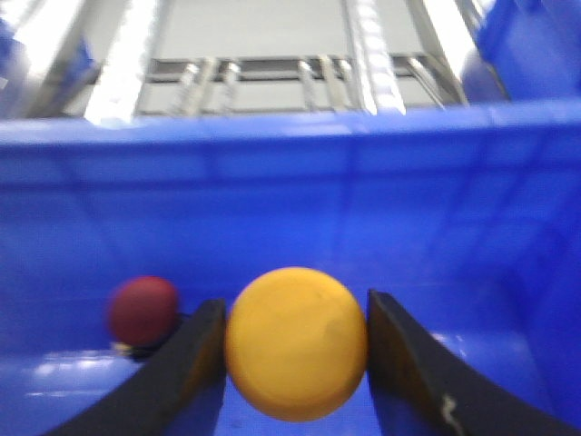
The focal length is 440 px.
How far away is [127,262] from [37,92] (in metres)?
0.28

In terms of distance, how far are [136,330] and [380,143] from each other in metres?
0.15

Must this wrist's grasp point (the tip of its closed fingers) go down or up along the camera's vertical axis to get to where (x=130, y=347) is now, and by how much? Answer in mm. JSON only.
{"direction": "down", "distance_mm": 39}

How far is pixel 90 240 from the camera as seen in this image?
0.25m

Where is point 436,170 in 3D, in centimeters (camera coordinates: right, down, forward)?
(7.0, -1.9, 22.0)

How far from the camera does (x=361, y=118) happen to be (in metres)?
0.21

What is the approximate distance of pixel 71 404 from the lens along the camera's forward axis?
0.907 feet

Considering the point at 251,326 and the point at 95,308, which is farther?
the point at 95,308

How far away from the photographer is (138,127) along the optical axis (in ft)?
0.69

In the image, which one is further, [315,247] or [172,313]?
[315,247]

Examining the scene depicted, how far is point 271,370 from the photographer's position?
0.10 metres

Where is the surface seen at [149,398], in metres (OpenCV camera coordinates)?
(-0.023, 0.031, 0.072)

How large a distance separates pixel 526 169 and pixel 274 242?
0.454 ft

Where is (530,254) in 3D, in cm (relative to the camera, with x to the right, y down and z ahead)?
(14.5, 2.8, 27.6)

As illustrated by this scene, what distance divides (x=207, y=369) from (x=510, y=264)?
25.7 cm

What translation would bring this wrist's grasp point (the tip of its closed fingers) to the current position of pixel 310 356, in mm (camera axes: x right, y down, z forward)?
(3, 2, -15)

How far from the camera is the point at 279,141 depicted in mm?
202

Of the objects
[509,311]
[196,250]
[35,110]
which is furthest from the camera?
[35,110]

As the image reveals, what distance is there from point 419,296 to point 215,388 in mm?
246

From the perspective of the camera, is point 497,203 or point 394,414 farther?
point 497,203

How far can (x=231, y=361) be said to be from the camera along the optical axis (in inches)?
4.12

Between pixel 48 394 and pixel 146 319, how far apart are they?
0.10 m

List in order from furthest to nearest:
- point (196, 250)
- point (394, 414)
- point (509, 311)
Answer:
point (509, 311), point (196, 250), point (394, 414)

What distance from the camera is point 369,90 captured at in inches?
18.78

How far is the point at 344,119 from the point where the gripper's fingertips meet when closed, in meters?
0.12

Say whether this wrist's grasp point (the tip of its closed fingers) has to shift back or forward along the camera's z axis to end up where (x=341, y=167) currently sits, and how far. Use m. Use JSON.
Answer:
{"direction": "forward", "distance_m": 0.097}

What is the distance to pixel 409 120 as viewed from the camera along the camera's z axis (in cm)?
21.1
